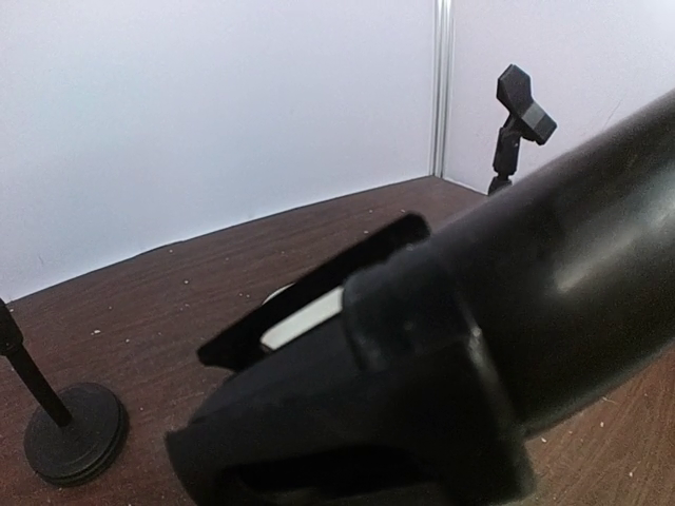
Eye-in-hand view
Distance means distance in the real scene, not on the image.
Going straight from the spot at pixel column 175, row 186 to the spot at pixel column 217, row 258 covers 15.9 centimetres.
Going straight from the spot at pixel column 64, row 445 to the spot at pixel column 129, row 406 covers 7.4 centimetres.
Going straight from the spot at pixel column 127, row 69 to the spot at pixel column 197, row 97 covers 12.8 centimetres.
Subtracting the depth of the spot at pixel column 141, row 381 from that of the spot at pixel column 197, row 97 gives 20.5 centimetres.
